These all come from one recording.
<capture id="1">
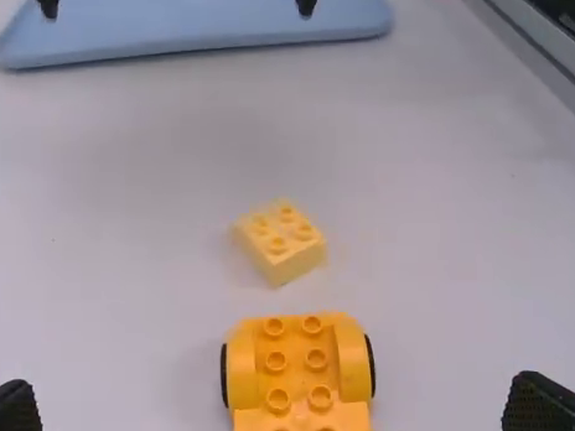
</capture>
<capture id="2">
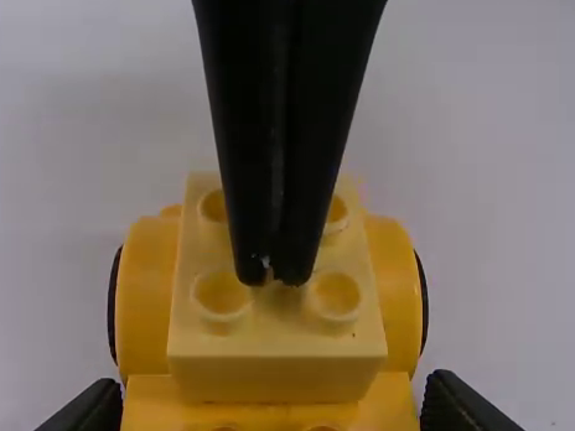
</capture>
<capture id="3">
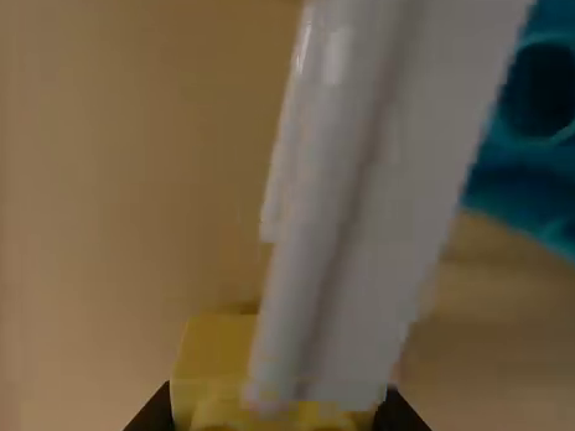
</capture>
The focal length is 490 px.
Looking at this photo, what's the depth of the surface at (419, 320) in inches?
3.8 inches
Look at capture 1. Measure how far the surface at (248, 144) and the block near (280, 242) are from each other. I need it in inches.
4.6 inches
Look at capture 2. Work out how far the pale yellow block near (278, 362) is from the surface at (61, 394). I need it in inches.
2.3 inches
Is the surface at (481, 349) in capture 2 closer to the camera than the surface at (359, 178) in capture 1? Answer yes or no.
yes
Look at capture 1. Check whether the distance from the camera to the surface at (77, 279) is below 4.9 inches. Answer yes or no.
no
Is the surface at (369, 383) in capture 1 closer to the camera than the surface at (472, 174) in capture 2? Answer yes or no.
no
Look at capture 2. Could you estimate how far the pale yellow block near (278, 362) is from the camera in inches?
2.8 inches
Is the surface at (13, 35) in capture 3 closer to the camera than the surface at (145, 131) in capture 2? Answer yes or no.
yes
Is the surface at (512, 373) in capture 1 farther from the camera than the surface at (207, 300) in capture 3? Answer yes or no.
yes
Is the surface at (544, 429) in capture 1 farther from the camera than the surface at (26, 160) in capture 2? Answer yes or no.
no
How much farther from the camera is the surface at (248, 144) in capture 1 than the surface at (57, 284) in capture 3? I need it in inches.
9.5 inches
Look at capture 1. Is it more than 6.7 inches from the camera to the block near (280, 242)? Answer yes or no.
yes
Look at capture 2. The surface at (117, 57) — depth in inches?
7.1 inches
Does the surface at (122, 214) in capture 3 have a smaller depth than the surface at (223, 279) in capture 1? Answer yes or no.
yes
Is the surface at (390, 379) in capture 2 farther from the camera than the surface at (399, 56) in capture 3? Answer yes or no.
yes
